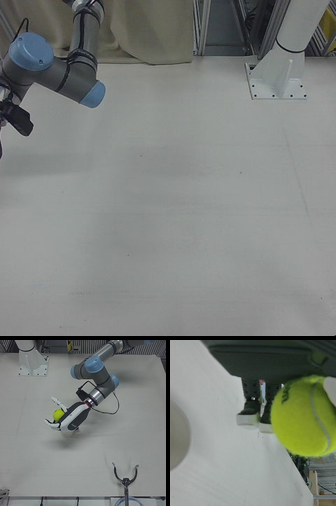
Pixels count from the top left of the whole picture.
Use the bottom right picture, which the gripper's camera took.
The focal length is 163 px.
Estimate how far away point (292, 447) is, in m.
0.107
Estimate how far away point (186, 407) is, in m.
0.334
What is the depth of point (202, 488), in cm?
34.5
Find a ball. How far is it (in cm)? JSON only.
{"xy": [308, 416], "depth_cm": 9.6}
